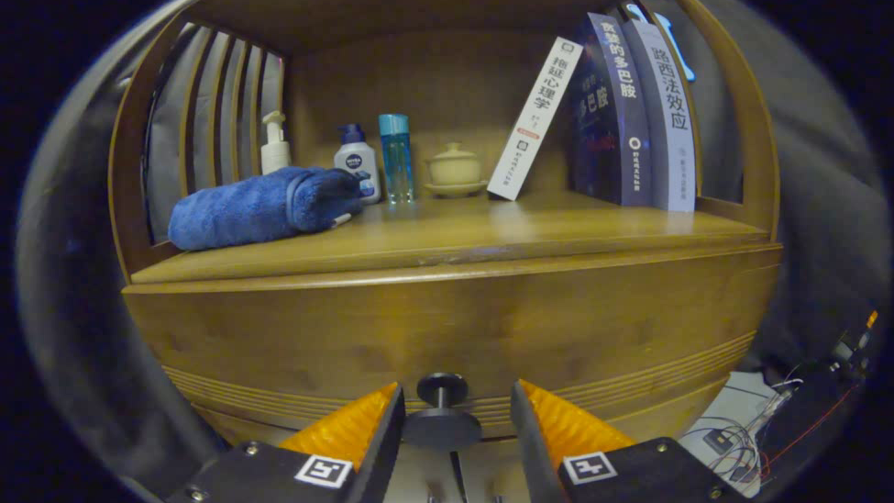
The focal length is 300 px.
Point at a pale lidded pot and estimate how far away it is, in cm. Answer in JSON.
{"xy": [455, 169], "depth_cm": 35.5}
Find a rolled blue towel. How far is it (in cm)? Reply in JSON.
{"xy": [262, 206], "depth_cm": 18.2}
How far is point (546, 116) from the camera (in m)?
0.270
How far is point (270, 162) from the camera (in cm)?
33.4
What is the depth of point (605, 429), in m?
0.086
